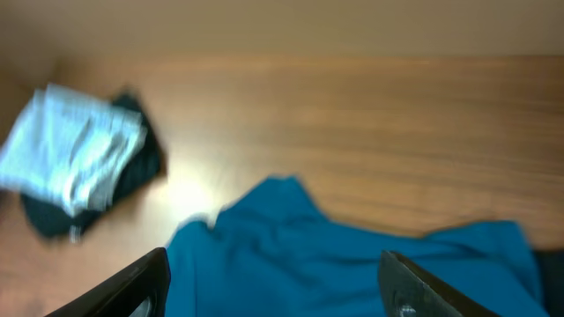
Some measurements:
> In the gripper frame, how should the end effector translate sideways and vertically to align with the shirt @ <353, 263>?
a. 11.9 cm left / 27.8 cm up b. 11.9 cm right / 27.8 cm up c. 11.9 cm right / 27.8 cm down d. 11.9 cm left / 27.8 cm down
c
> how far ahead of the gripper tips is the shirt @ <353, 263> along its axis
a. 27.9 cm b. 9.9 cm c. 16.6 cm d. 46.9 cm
a
